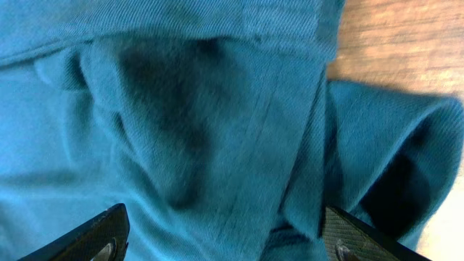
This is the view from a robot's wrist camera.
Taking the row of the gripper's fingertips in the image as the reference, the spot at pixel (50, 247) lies below it.
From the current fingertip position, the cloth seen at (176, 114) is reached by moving 1.0 inches to the left, 1.2 inches up and 1.4 inches forward.
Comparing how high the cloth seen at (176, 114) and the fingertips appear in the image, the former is higher.
